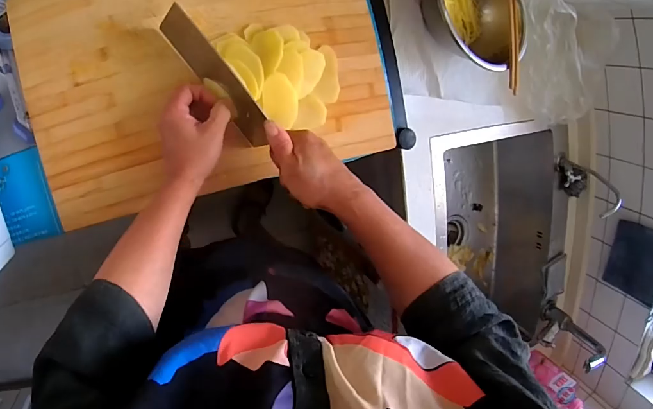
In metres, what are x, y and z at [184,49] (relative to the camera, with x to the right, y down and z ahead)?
(-0.156, -0.183, 0.412)

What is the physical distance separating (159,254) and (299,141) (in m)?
0.179

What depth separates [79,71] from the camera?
374 mm

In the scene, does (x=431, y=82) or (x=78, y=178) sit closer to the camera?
(x=78, y=178)

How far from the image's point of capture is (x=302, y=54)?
0.453 metres

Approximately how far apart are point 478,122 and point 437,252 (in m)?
0.384

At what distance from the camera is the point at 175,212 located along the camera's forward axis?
363 mm

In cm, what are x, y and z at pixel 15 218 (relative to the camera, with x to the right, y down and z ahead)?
(-39.1, 1.2, 38.8)

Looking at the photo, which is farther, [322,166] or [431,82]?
[431,82]

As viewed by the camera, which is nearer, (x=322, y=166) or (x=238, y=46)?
(x=322, y=166)

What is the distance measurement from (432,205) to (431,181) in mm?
41

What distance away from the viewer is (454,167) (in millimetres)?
912

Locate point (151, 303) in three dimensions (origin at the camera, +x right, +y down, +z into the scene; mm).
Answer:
(-157, 91, 328)

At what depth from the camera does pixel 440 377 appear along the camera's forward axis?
287 mm

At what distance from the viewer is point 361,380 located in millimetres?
258

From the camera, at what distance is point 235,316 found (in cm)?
38.9

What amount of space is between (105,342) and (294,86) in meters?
0.348

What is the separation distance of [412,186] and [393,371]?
402 millimetres

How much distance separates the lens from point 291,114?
0.468 metres

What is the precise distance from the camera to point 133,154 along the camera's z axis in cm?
41.9

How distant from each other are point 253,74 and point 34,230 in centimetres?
34.4
